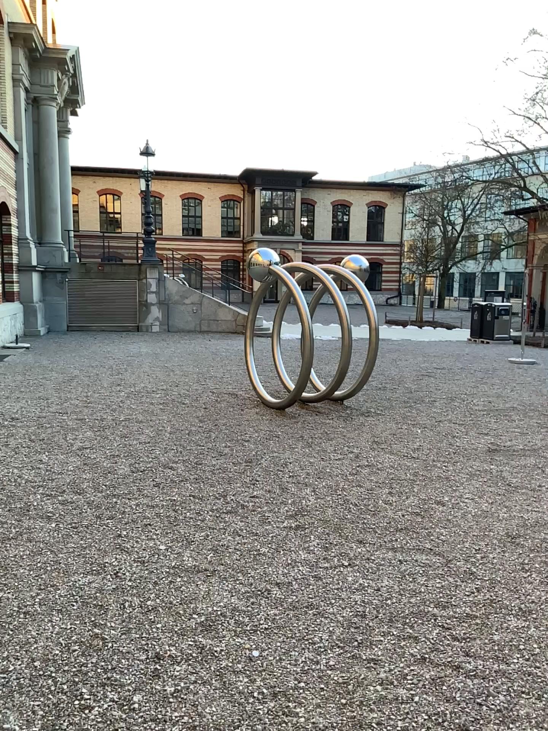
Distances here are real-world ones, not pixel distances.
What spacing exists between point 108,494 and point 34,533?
2.46 feet

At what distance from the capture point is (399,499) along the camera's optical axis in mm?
4645

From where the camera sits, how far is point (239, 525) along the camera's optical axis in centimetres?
412

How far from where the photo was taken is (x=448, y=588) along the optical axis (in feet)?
11.0

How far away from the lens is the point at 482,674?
8.50 feet

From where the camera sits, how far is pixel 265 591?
3252mm

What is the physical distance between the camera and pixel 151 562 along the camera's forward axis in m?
3.53

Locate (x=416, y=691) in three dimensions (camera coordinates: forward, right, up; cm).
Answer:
(247, 59, -137)

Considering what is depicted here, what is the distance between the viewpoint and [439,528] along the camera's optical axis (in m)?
4.16

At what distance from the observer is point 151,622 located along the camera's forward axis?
291 centimetres

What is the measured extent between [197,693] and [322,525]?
1868 mm

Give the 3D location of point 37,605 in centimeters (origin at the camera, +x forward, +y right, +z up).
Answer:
(306, -119, -126)

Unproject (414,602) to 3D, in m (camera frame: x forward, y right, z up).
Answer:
(3.18, 0.74, -1.29)

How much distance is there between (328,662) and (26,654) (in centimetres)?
133

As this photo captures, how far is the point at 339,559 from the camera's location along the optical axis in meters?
3.66
